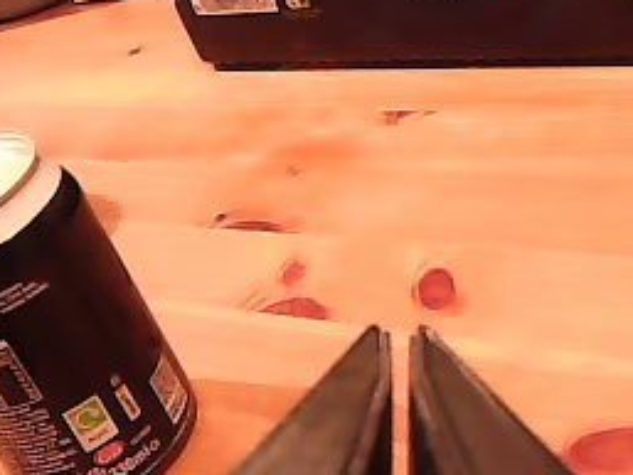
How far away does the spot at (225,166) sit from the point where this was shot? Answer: approx. 54.9 centimeters
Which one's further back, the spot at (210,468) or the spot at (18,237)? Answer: the spot at (210,468)
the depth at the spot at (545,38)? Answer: approx. 49.9 centimeters
